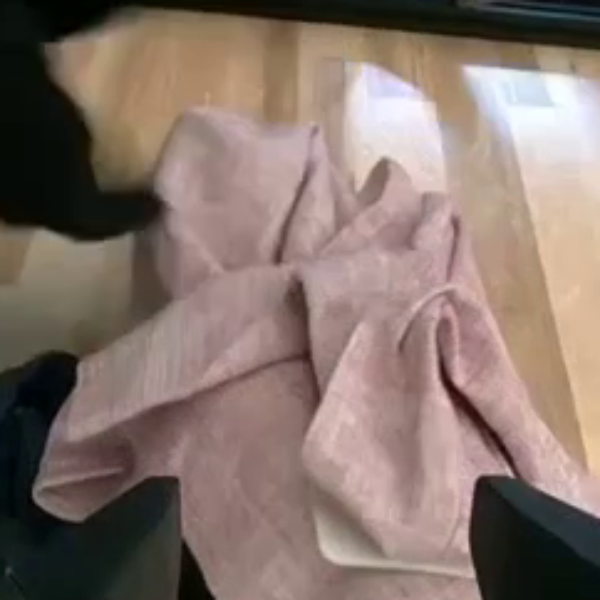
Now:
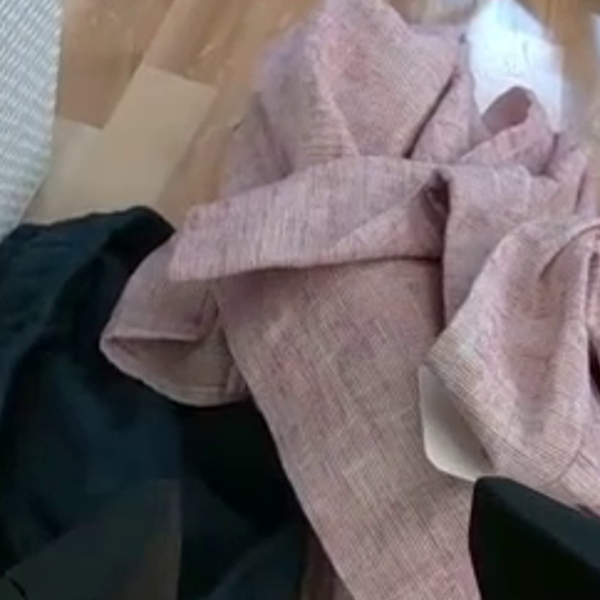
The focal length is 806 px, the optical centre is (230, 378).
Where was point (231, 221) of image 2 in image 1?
[116, 370]
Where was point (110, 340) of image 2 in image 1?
[41, 491]
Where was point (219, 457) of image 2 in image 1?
hidden
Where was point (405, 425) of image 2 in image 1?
[306, 523]
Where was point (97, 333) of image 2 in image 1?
[29, 486]
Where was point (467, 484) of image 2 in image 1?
[370, 568]
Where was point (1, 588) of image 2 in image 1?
on the gripper
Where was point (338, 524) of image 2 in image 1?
out of view
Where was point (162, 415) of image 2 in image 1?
hidden
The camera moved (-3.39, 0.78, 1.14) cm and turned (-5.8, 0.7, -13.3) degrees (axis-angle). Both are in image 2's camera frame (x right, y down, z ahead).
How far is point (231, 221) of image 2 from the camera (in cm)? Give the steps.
Match in image 1: (116, 370)
Lens distortion: small
Corrected for the turn = (116, 370) rotated by (5.8, -0.7, 13.3) degrees = (120, 261)
Shift in x = 120 - 231 = -111 px
Pixels from centre = 120 - 230 = -110 px
Depth = (focal length * move right - pixels from centre * move ahead) / shift = (806 * (-3.39) - (-110) * 1.14) / (-111) = (-2732.34 - (-125.4)) / (-111) = -2606.94 / (-111) = 23.5 cm
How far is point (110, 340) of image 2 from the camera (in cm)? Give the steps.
Match in image 1: (41, 491)
Lens distortion: small
Corrected for the turn = (41, 491) rotated by (5.8, -0.7, 13.3) degrees = (20, 362)
Shift in x = 20 - 110 = -90 px
Pixels from centre = 20 - 230 = -210 px
Depth = (focal length * move right - pixels from centre * move ahead) / shift = (806 * (-3.39) - (-210) * 1.14) / (-90) = (-2732.34 - (-239.4)) / (-90) = -2492.94 / (-90) = 27.7 cm
